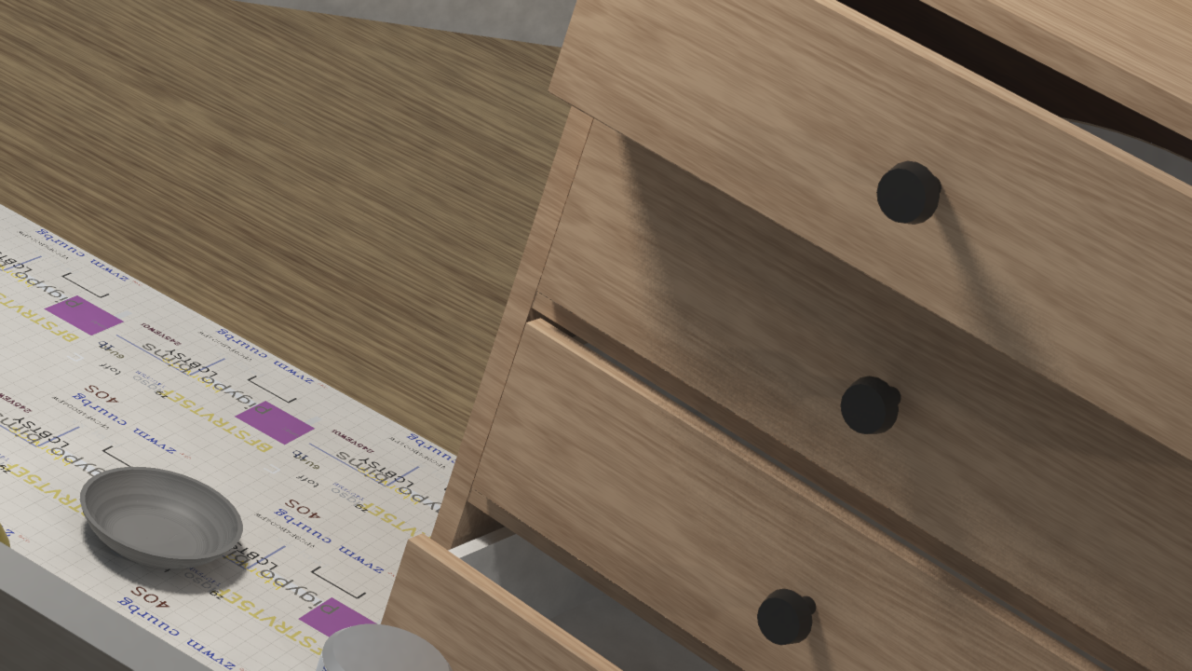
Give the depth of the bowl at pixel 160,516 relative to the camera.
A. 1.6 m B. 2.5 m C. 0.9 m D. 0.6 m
A
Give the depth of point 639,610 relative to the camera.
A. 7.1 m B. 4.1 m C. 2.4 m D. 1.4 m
D
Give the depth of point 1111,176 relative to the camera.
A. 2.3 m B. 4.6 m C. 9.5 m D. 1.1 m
D
